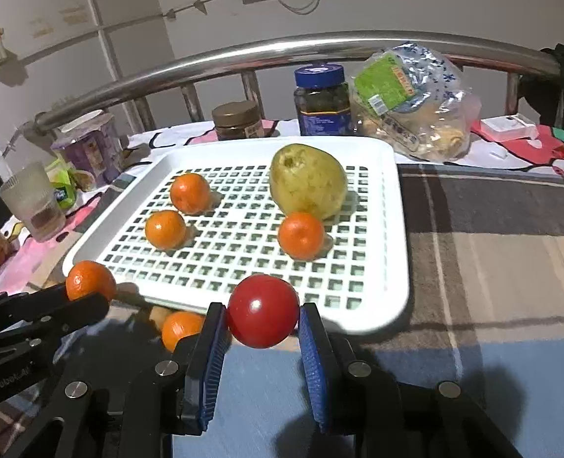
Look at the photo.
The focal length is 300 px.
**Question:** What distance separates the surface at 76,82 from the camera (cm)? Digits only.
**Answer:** 91

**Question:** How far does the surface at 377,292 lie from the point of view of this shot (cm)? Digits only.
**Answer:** 21

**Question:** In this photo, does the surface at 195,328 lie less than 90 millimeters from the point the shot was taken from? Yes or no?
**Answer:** No.

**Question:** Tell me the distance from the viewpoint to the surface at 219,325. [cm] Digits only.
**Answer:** 10

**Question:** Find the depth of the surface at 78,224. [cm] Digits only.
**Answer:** 38

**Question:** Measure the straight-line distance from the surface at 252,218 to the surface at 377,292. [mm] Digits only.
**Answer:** 144

